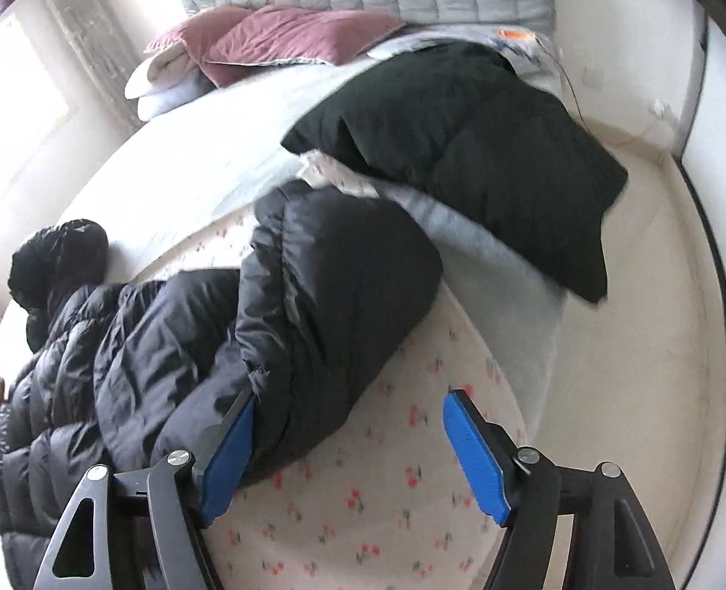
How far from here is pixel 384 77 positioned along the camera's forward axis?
29.7 cm

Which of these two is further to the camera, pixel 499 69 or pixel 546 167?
pixel 499 69

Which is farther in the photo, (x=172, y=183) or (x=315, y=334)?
(x=172, y=183)

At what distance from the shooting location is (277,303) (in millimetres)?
145

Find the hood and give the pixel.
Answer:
(57, 258)

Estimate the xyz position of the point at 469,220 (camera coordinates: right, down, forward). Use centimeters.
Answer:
(10.0, -7.0, 27.2)

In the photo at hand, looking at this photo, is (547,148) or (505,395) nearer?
(505,395)

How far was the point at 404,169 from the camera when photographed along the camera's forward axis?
0.280 metres

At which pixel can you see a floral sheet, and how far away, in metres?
(368,529), 0.160 metres

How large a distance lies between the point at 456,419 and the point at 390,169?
0.251m

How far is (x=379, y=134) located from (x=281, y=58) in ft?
2.802

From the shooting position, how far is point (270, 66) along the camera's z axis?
860mm

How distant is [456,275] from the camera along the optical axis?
0.807ft

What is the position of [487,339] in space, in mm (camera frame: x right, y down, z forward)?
(93, 33, 215)

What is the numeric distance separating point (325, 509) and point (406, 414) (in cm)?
8.8

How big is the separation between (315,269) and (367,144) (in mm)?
197

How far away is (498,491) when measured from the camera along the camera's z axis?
0.061 metres

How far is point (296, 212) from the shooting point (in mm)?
168

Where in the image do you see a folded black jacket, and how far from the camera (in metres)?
(473, 147), 0.248 metres

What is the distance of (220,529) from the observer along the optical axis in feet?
0.548
